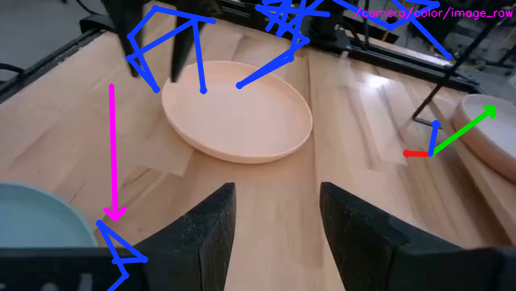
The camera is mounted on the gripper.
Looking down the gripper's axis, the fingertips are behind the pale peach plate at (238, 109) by 0.242m.
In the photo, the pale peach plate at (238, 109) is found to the left of the gripper.
